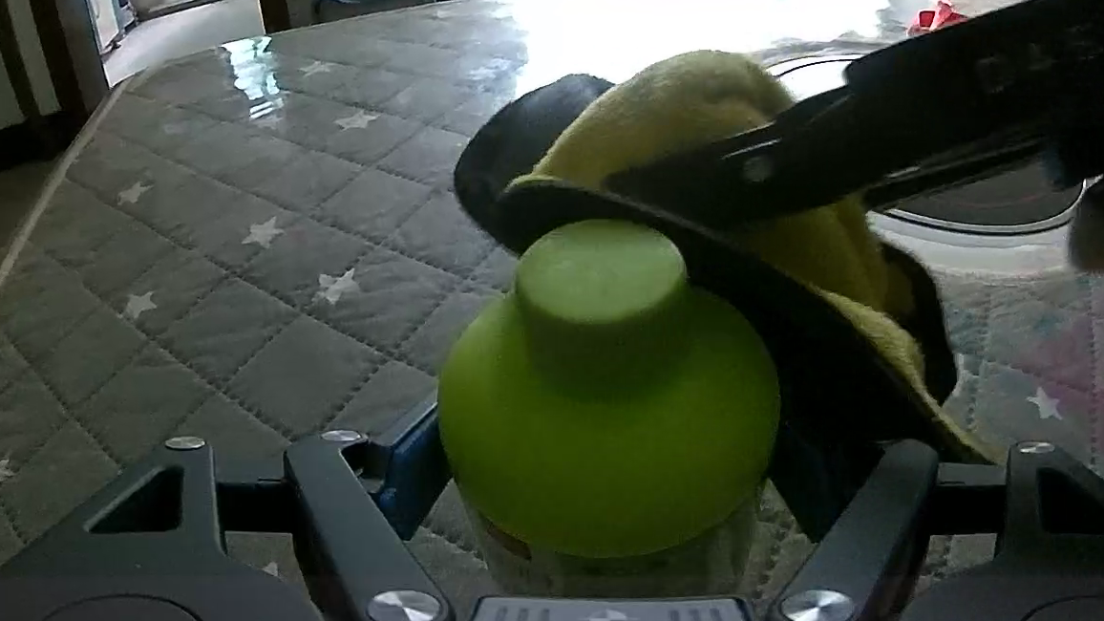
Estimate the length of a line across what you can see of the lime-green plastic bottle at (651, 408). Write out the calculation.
Actual size ≈ 5.6 cm
Opposite edges: (439, 408), (778, 408)
Apparent size = 778 - 439 = 339 px
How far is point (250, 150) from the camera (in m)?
0.389
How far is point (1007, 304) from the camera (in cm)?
27.3
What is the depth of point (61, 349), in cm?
24.6
